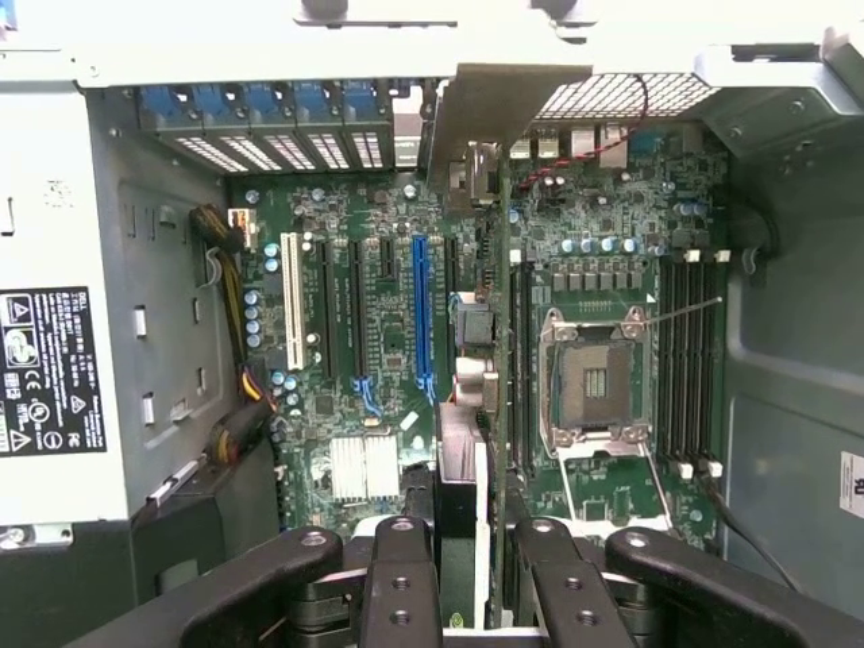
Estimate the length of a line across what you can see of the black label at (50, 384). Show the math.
True span ≈ 6.4 cm
Edges: (46, 287), (53, 453)
Span in the image = √((53 − 46)² + (453 − 287)²) = 166 px
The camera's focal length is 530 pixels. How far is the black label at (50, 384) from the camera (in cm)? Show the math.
Distance = focal length × true span / span in the image = 530 × 6.4 / 166 = 20.4 cm
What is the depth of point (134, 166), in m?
0.224
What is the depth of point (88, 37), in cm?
18.7
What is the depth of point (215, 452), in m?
0.283
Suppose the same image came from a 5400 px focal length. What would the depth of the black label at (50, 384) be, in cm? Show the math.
Distance = focal length × true span / span in the image = 5400 × 6.4 / 166 = 208.2 cm
